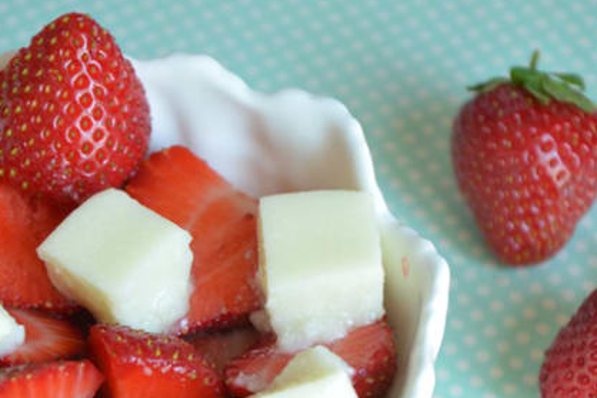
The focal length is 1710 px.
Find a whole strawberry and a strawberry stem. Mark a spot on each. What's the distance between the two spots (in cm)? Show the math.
Whole strawberry: pixel (530, 160), depth ≈ 33.5 cm
Strawberry stem: pixel (544, 86), depth ≈ 33.7 cm
Gap across the image ≈ 1.5 cm
Depth gap = 33.7 - 33.5 = 0.2 cm
Straight-line distance = √(gap across the image² + depth gap²) = √(1.5² + 0.2²) = 1.5 cm
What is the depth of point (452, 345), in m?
0.336
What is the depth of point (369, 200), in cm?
29.0
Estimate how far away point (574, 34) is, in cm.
38.1
